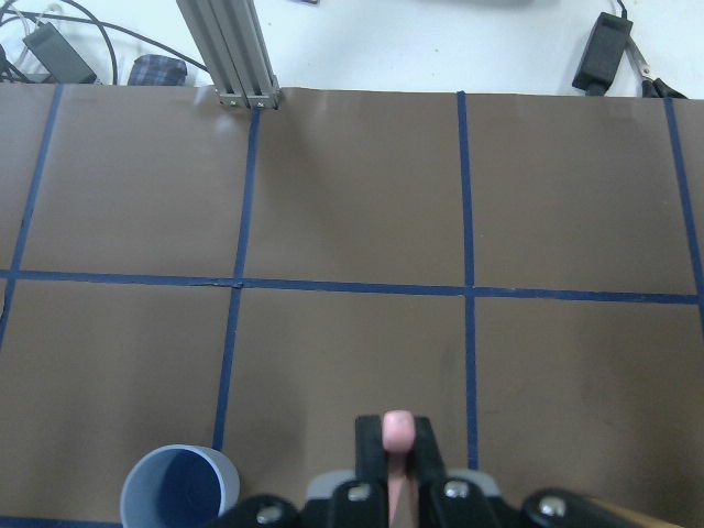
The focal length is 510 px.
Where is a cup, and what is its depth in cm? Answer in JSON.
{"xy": [182, 486], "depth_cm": 46.3}
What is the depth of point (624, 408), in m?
0.489
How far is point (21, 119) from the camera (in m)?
0.601
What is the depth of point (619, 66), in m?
0.670
